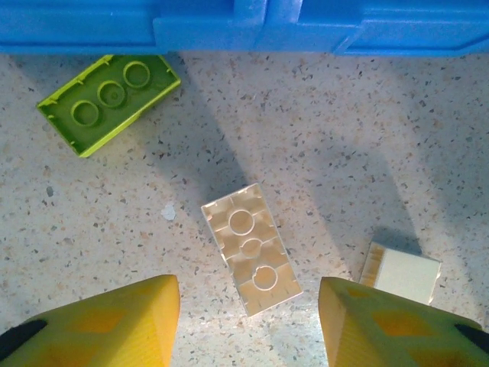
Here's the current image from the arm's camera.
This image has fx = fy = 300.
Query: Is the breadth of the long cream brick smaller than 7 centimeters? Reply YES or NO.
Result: YES
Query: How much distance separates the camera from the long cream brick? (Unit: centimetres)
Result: Roughly 15.3 centimeters.
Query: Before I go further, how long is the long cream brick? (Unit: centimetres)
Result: Roughly 6.3 centimeters at its longest.
